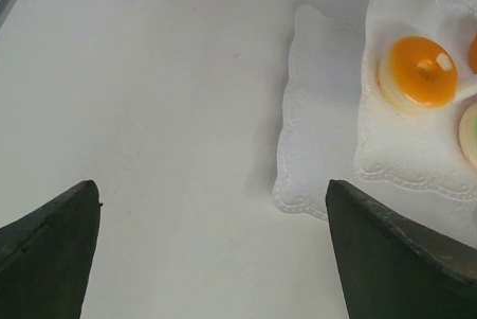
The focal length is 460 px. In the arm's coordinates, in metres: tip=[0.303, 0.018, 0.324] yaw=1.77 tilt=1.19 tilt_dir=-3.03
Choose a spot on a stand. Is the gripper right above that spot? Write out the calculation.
Stand: pixel (318, 136)
Going straight down, the gripper lands at: (145, 248)
Offset right in the image: about 0.186 m
Offset up in the image: about 0.124 m
Image right, in the arm's axes = (cos(yaw), sin(yaw)) = (cos(1.77), sin(1.77)) = (-0.198, 0.980)
Image up, in the arm's axes = (-sin(yaw), cos(yaw)) = (-0.980, -0.198)
Move = offset right * image right + offset up * image up = 0.186 * (-0.198, 0.980) + 0.124 * (-0.980, -0.198) = (-0.158, 0.158) m
Target = tip + move = (0.303, 0.018) + (-0.158, 0.158) = (0.145, 0.176) m
Distance to move = sqrt((-0.158)^2 + 0.158^2) = 0.223 m
Lined up (within 0.02 m)? 0.223 >= 0.02, so no
